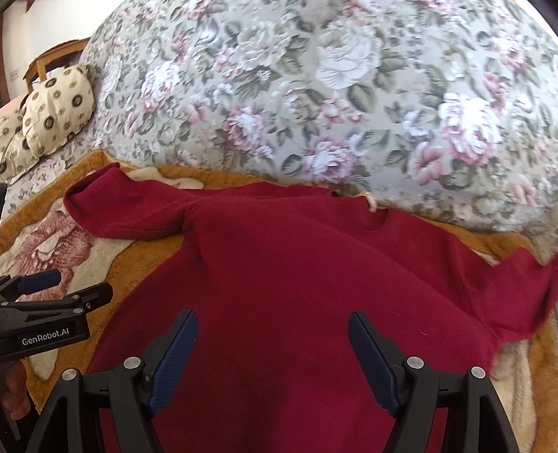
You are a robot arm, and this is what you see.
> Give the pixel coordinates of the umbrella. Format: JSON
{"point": null}
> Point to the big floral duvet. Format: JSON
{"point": [345, 93]}
